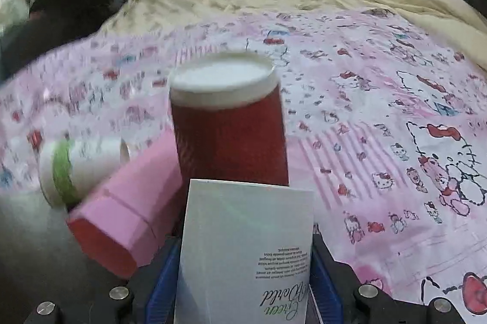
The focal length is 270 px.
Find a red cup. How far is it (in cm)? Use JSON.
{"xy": [226, 106], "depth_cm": 12.0}
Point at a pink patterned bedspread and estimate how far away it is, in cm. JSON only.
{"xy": [444, 191], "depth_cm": 19.9}
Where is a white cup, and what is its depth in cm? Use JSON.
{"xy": [243, 282], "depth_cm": 8.9}
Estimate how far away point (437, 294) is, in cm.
13.4
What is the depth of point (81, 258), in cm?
19.3
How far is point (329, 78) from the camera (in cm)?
35.7
